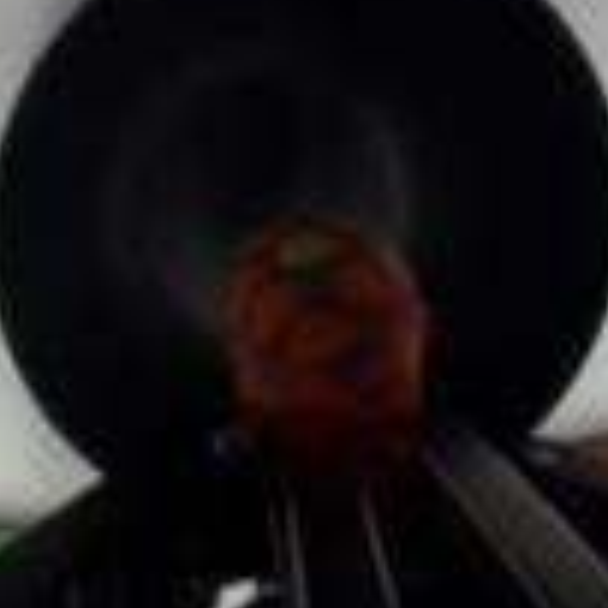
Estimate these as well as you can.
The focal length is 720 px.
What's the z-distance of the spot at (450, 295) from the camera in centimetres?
27cm

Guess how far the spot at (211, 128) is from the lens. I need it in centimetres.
25cm

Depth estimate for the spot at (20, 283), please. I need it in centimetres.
19cm

